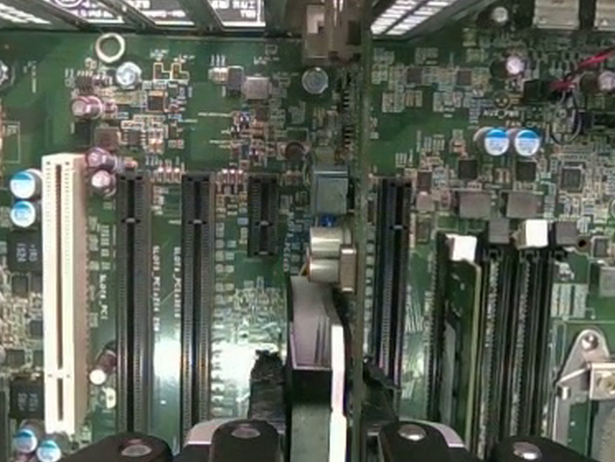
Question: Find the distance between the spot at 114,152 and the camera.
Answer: Maybe 201 millimetres.

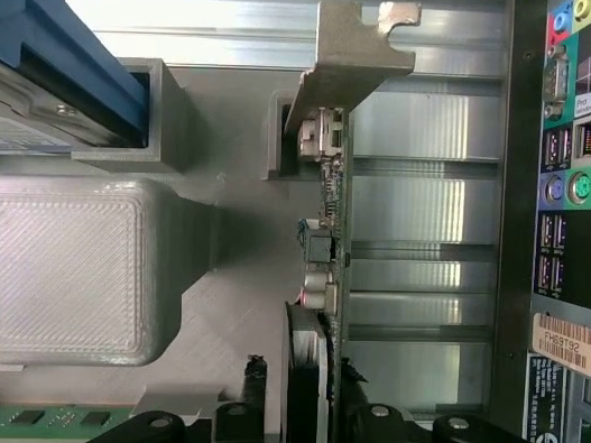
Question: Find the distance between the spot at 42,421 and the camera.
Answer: Maybe 182 millimetres.

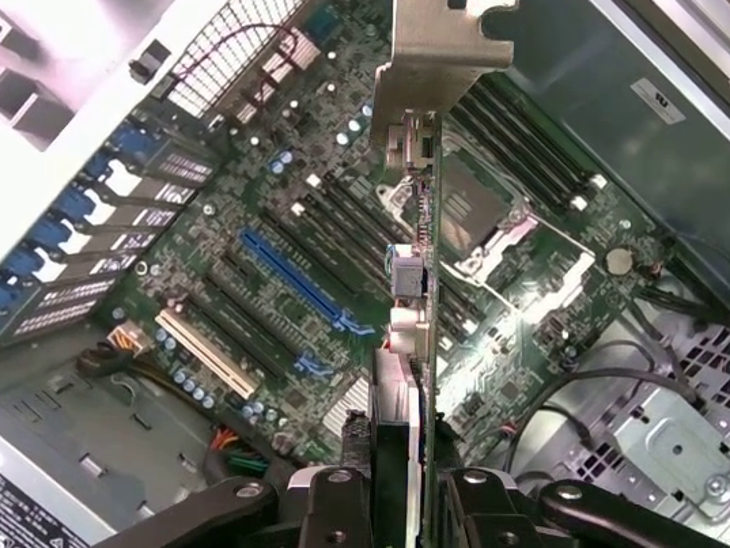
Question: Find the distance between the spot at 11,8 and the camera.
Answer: Maybe 383 millimetres.

